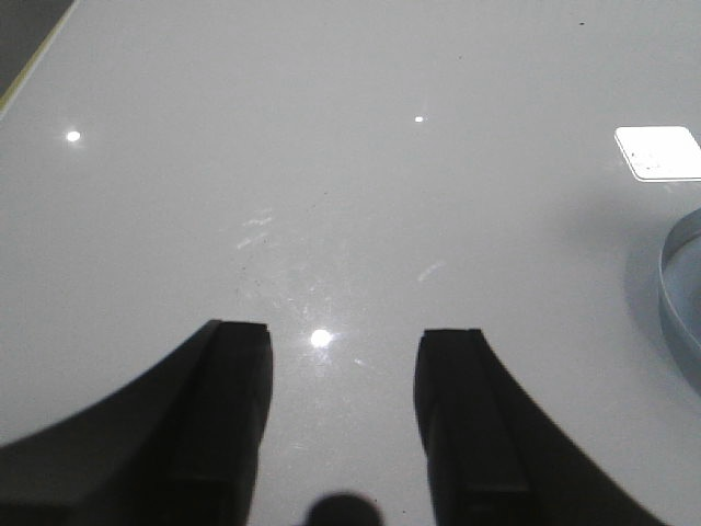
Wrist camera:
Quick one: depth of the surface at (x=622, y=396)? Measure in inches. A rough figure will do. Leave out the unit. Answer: 13
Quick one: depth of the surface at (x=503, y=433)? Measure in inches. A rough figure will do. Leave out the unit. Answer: 3
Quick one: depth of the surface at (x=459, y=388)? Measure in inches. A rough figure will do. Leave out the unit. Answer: 4
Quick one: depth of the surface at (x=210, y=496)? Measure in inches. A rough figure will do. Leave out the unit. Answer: 3
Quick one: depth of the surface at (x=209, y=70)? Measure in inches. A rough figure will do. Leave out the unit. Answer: 23
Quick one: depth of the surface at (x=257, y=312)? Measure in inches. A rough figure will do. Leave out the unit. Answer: 15
